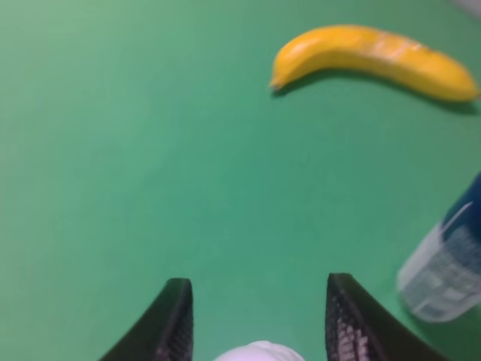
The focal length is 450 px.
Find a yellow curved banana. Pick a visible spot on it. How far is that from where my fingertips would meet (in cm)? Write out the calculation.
Where the fingertips would meet: pixel (256, 300), depth ~ 12.0 cm
Yellow curved banana: pixel (393, 56), depth ~ 39.8 cm
Ahead = object depth - fingertip depth = 39.8 - 12.0 = 27.8 cm
Right of the fingertips ~ 13.0 cm
Down from the fingertips ~ -14.2 cm
Straight-line distance = sqrt(ahead**2 + right**2 + down**2) = sqrt(27.8**2 + 13.0**2 + (-14.2)**2) = 33.8 cm
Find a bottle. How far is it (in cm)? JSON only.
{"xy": [440, 277], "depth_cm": 25.8}
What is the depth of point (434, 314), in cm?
29.2
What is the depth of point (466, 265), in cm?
23.0
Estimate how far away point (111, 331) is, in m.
0.323
